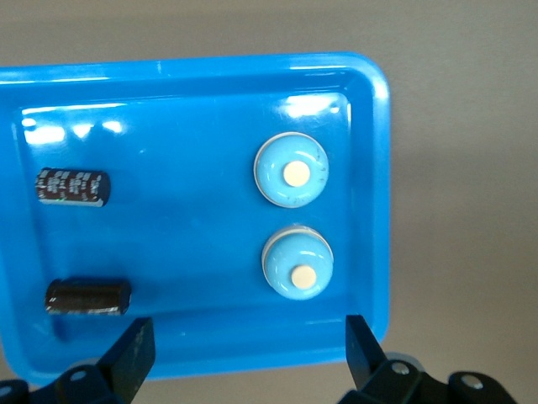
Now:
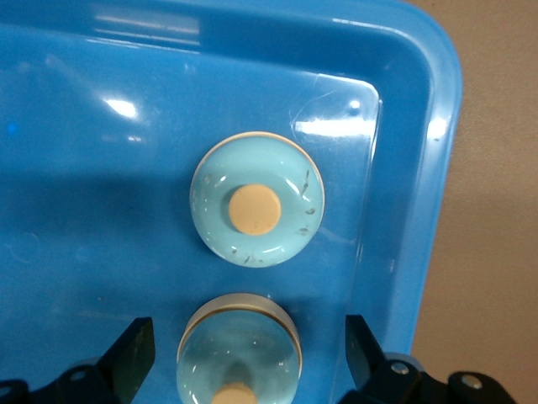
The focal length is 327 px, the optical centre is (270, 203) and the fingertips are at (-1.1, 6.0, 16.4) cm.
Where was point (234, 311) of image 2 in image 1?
[290, 235]
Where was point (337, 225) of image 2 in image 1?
[337, 175]
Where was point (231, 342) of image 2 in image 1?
[293, 249]
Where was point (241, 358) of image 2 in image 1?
[300, 256]
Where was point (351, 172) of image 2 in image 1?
[340, 144]
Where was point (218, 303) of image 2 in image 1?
[279, 233]
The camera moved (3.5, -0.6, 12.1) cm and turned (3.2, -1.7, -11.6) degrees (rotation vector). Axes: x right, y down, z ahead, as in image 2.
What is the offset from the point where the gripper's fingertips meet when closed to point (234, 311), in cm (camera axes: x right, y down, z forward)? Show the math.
In image 1: (290, 235)
Lens distortion: small
Without the rotation = (290, 235) rotated by (-3.2, 1.7, 11.6) degrees = (291, 258)
Parallax in x = 291 − 234 = 57 px
Pixels from centre = 291 − 270 = 21 px
Depth = (focal length × move right − pixels from centre × move ahead) ÷ parallax = (327 × 3.5 − 21 × 12.1) ÷ 57 = (1144.5 − 254.1) ÷ 57 = 890.4 ÷ 57 = 15.6 cm
Right of the camera = (x − centre x) × depth ÷ focal length = (234 − 270) × 15.6 ÷ 327 = -1.7 cm
Down from the camera = (y − centre y) × depth ÷ focal length = (311 − 203) × 15.6 ÷ 327 = 5.2 cm
Offset = (right, down, depth) − fingertips = (-1.7, 5.2, 15.6) − (-1.1, 6.0, 16.4) = (-0.6, -0.8, -0.8) cm
Between the fingers? yes
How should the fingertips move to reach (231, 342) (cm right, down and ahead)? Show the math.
In image 1: (293, 249)
Lens distortion: small
Without the rotation = (293, 249) rotated by (-3.2, 1.7, 11.6) degrees = (291, 273)
Parallax in y = 273 − 342 = -69 px
Pixels from centre = 273 − 203 = 70 px
Depth = (focal length × move down − pixels from centre × move ahead) ÷ parallax = (327 × (-0.6) − 70 × 12.1) ÷ (-69) = (-196.2 − 847) ÷ (-69) = -1043.2 ÷ (-69) = 15.1 cm
Right of the camera = (x − centre x) × depth ÷ focal length = (231 − 270) × 15.1 ÷ 327 = -1.8 cm
Down from the camera = (y − centre y) × depth ÷ focal length = (342 − 203) × 15.1 ÷ 327 = 6.4 cm
Offset = (right, down, depth) − fingertips = (-1.8, 6.4, 15.1) − (-1.1, 6.0, 16.4) = (-0.7, 0.4, -1.3) cm
Between the fingers? yes
